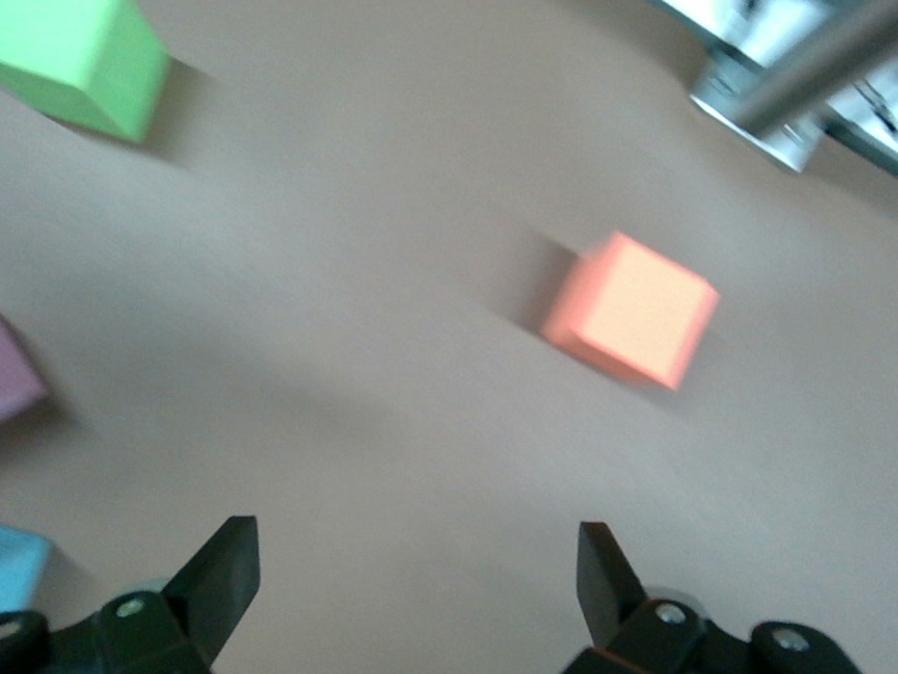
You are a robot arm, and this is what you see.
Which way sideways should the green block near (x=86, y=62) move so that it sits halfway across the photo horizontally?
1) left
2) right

2

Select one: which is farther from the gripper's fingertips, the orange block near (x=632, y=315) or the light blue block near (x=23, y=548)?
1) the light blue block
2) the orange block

1

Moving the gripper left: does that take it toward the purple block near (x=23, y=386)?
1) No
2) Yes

2

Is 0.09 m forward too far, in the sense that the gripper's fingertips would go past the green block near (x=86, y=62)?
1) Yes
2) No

2

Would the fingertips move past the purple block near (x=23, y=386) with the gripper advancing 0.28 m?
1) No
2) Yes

2

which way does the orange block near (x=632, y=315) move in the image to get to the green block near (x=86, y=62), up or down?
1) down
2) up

2

